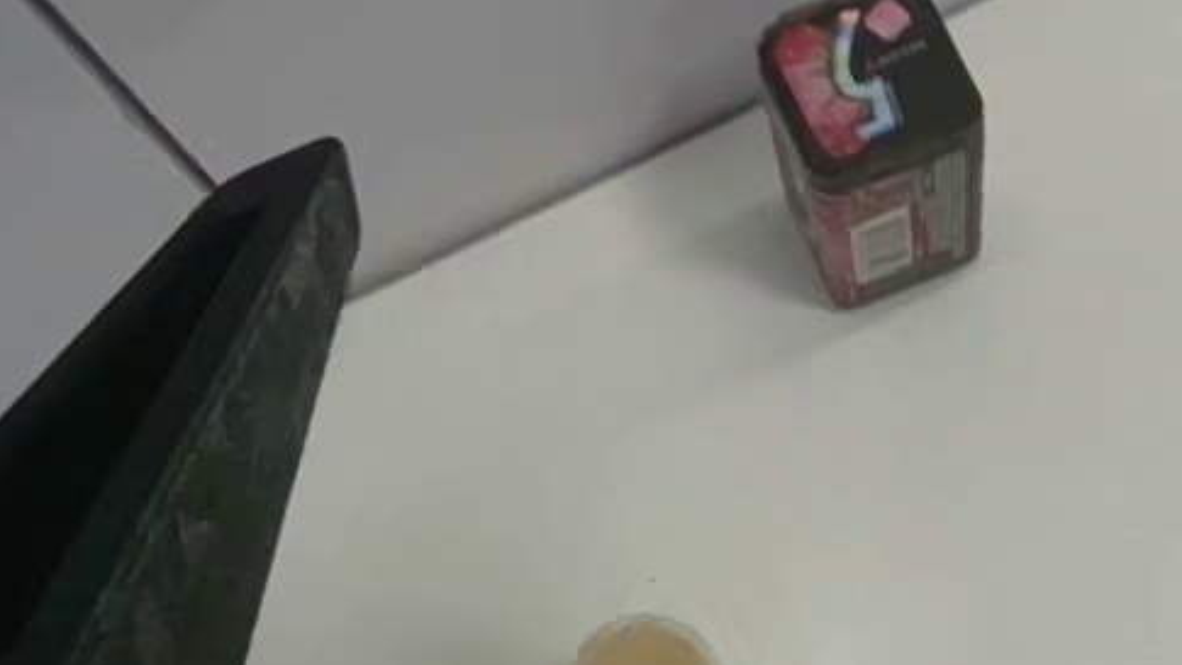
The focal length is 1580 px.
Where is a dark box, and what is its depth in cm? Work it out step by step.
Position in the image: (861, 62)
Endpoints: (783, 172), (979, 102)
Size in the image = √((979 - 783)² + (172 - 102)²) = 208 px
True size ≈ 4.5 cm
Distance from the camera = focal length · true size / size in the image = 1580 · 4.5 / 208 = 34.2 cm
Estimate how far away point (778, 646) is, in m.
0.382
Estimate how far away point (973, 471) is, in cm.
39.6
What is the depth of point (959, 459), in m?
0.398
